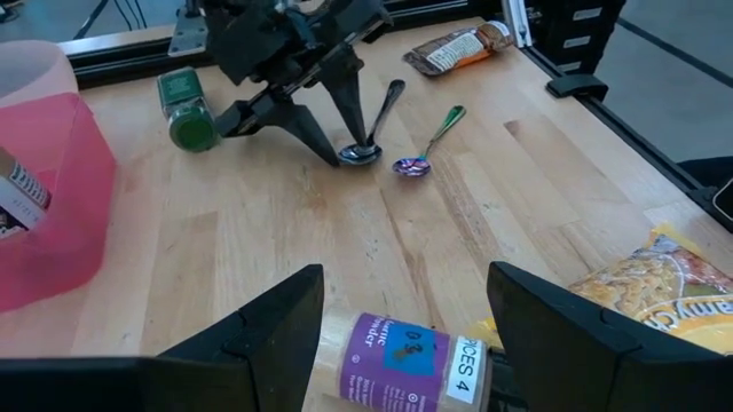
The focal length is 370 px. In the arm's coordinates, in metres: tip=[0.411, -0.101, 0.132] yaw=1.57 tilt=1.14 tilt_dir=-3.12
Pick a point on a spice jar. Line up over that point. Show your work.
Spice jar: pixel (409, 361)
Going straight down, the gripper lands at: (404, 386)
Offset right in the image ≈ 0.003 m
Offset up in the image ≈ 0.010 m
Image right, in the arm's axes = (cos(yaw), sin(yaw)) = (cos(1.57), sin(1.57)) = (0.001, 1.000)
Image up, in the arm's axes = (-sin(yaw), cos(yaw)) = (-1.000, 0.001)
Move = offset right * image right + offset up * image up = 0.003 * (0.001, 1.000) + 0.010 * (-1.000, 0.001) = (-0.010, 0.003) m
Goal = tip + move = (0.411, -0.101) + (-0.010, 0.003) = (0.401, -0.098) m
Length of the move = sqrt((-0.010)^2 + 0.003^2) = 0.010 m
Already lined up (within 0.02 m)? 0.010 < 0.02, so yes
